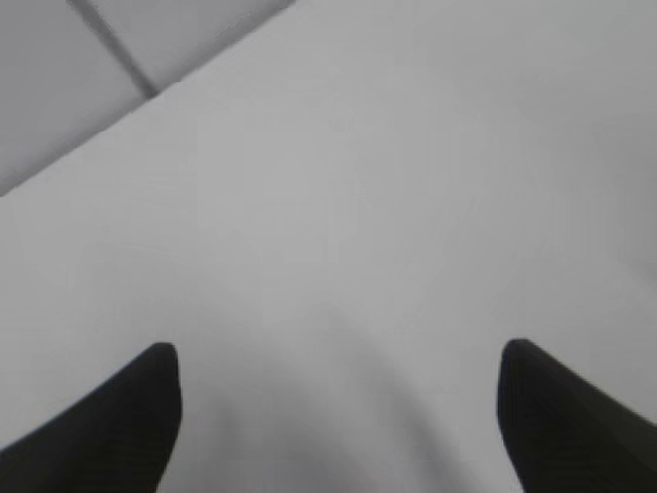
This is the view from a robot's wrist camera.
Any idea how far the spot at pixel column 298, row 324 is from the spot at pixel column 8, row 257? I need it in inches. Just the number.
6.5
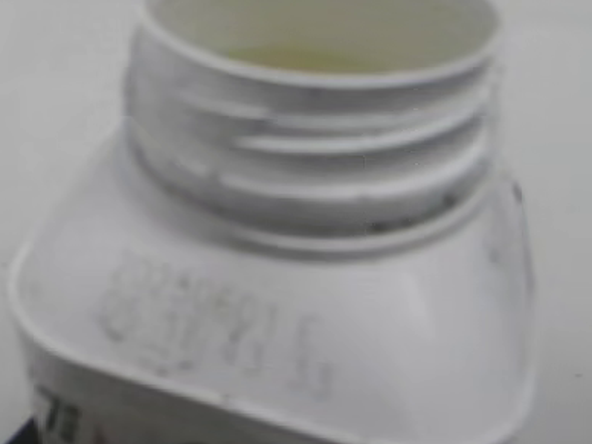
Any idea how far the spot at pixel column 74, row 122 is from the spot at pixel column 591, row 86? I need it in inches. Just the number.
7.5
